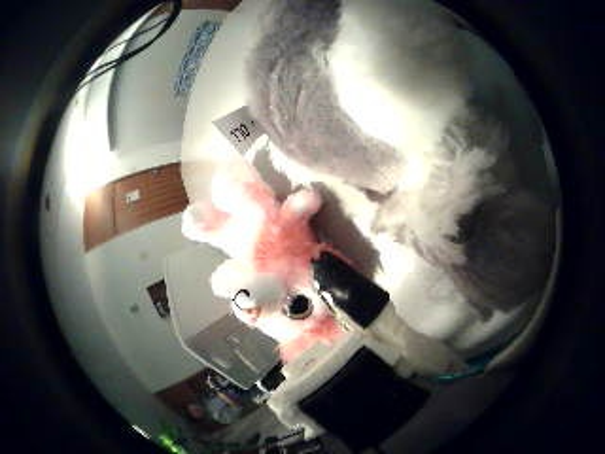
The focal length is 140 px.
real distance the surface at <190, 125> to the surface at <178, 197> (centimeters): 295.0
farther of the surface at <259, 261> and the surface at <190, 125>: surface at <190, 125>
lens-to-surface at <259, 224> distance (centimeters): 11.6
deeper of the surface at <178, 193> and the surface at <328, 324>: surface at <178, 193>
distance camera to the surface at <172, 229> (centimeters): 205.4
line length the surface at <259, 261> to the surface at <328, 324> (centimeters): 6.3
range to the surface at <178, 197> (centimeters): 233.0
